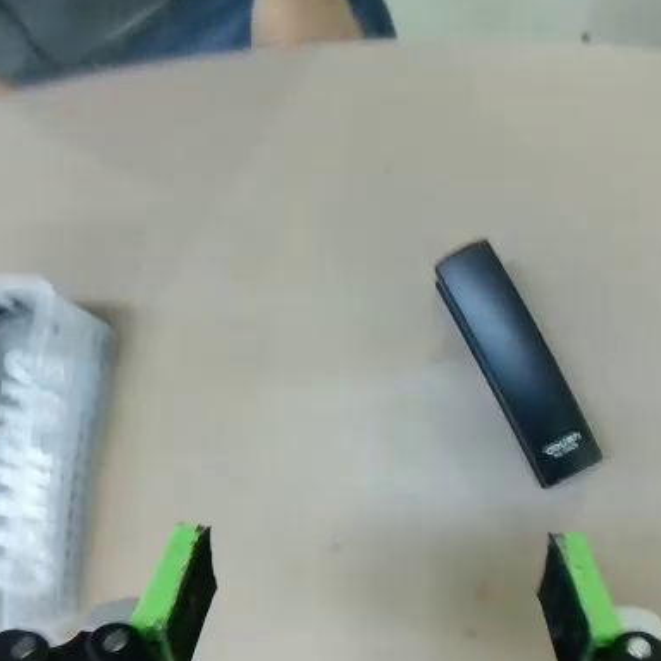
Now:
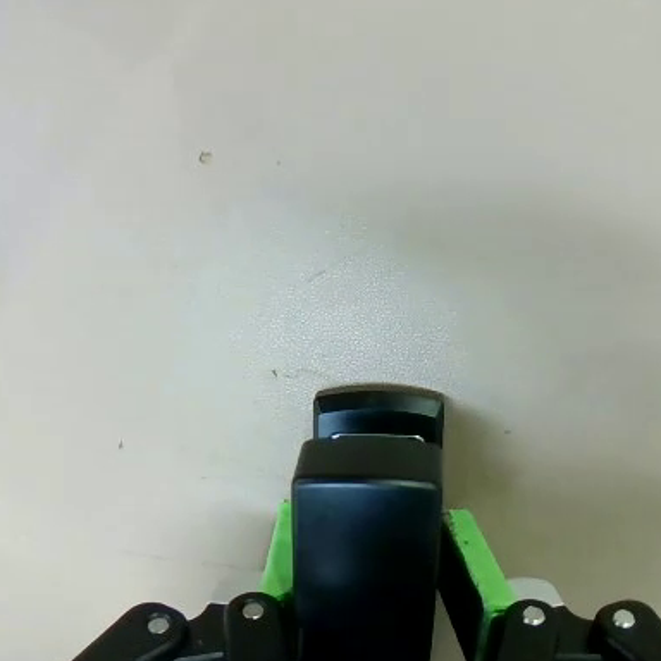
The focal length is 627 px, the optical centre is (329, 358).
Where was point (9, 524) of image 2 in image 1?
[307, 403]
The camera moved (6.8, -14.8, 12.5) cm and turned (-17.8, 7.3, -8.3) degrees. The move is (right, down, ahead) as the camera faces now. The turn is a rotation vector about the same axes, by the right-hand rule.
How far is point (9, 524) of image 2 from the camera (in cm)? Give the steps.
In image 1: (307, 403)
Lens distortion: too large to triangulate
Estimated depth ≈ 20.7 cm
